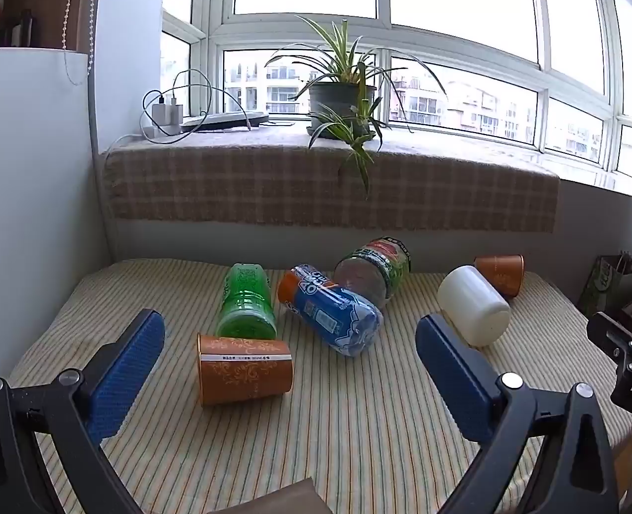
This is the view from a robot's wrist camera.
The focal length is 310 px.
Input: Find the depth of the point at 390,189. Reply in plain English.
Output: In this image, the depth of the point at 390,189 is roughly 49.3 centimetres.
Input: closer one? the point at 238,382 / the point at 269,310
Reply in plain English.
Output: Of the point at 238,382 and the point at 269,310, the shallower in depth is the point at 238,382.
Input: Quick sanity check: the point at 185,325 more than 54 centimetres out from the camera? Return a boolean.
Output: false
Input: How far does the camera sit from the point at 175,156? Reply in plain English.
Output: From the lens, the point at 175,156 is about 45.3 centimetres away.
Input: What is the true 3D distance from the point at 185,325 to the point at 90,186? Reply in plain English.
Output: Measured in 3D, the distance from the point at 185,325 to the point at 90,186 is 34.1 centimetres.
